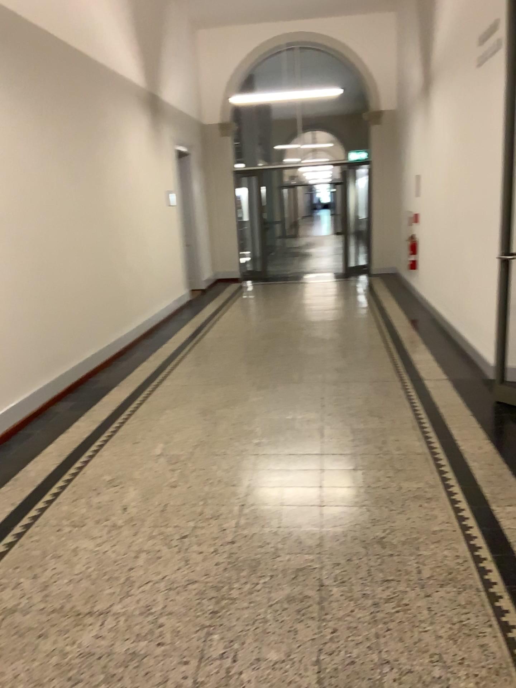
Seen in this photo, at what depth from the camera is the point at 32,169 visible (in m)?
4.45

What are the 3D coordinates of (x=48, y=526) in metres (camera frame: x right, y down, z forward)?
(-1.04, 0.91, 2.84)

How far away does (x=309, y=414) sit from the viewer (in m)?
4.14

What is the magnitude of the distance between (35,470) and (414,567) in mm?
2271

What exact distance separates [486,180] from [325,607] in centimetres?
354

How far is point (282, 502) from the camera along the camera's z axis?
9.64ft

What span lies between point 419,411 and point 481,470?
911mm

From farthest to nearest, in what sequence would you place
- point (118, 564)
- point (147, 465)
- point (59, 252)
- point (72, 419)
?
point (59, 252) → point (72, 419) → point (147, 465) → point (118, 564)

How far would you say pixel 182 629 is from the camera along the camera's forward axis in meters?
2.11

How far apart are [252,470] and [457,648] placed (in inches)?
61.9

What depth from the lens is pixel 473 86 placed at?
187 inches

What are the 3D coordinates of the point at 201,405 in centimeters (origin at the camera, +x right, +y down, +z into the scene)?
(-44, 49, 445)

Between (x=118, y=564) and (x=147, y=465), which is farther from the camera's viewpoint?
(x=147, y=465)

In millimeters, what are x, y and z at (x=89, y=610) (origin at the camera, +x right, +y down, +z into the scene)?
(-659, 1037, 2234)

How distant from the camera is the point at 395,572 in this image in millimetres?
2340

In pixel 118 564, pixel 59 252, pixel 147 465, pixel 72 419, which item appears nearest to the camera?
pixel 118 564

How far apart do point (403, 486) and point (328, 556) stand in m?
0.74

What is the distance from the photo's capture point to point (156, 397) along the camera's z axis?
4.68 m

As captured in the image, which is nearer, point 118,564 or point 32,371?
point 118,564

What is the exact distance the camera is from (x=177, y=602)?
88.4 inches

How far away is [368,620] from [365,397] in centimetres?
241

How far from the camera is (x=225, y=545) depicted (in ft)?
8.52
